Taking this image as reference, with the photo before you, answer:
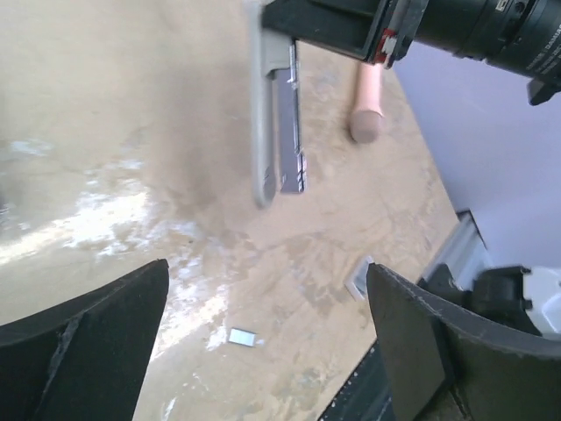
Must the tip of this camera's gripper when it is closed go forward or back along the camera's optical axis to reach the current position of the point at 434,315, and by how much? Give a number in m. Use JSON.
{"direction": "back", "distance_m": 0.060}

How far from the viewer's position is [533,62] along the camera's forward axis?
21.5 cm

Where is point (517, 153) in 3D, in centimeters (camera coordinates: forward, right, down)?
(61.5, 42.1, -10.8)

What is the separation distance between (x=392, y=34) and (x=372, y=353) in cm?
36.3

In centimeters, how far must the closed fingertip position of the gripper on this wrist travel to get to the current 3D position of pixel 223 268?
18.6

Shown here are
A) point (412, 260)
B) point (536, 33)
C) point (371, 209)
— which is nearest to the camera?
point (536, 33)

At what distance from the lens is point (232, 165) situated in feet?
1.177

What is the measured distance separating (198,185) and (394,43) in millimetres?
207

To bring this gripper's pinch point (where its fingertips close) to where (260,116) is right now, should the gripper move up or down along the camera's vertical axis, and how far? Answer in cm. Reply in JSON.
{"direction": "up", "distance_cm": 9.8}

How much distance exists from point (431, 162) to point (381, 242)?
265 mm

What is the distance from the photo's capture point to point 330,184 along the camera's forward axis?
1.491 ft

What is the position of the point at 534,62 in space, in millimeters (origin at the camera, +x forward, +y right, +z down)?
(215, 158, -96)

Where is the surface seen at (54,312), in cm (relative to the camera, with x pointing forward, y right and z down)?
(8.7, -5.9, 2.5)

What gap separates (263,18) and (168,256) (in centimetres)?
20.3

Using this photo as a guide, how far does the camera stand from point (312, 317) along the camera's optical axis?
0.382m

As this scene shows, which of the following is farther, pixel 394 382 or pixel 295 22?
pixel 295 22

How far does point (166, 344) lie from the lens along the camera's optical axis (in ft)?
0.905

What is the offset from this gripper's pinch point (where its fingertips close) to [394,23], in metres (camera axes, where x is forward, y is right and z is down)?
(0.061, 0.075, -0.142)

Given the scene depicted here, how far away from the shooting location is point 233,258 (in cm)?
33.4

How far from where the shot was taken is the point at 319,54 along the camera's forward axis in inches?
19.91

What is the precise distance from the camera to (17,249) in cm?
22.8

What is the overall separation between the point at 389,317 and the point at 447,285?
51.1 cm

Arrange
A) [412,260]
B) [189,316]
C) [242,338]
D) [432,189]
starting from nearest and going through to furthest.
1. [189,316]
2. [242,338]
3. [412,260]
4. [432,189]

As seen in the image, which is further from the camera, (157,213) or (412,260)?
(412,260)

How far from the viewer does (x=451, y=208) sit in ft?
2.235

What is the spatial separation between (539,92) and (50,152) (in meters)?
0.354

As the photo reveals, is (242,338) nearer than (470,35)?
No
